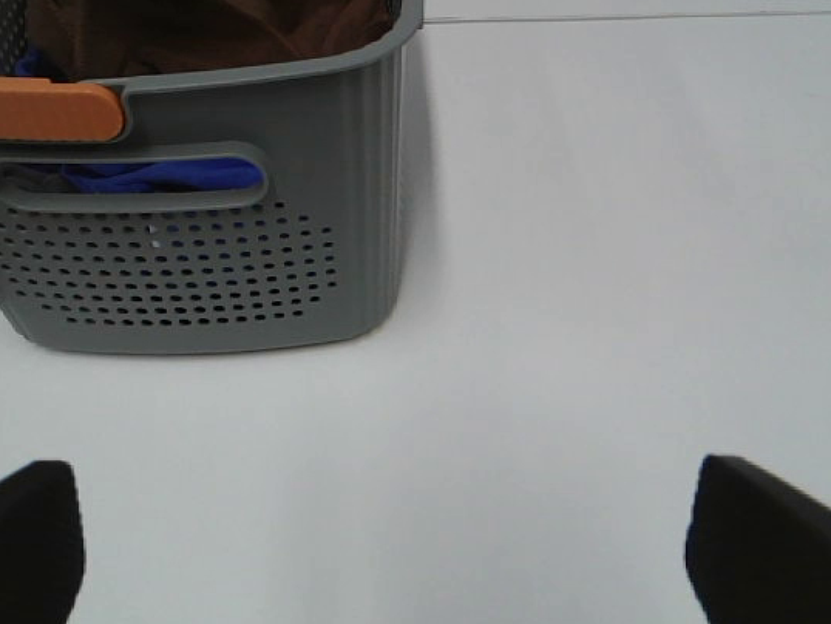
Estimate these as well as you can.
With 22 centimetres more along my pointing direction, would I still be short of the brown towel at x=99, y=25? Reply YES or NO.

YES

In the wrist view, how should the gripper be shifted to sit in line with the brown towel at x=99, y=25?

Translate 17.0 centimetres left and 7.0 centimetres up.

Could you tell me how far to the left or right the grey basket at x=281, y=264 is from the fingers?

Looks like 4.9 centimetres left.

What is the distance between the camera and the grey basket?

It's roughly 38.7 centimetres from the lens.

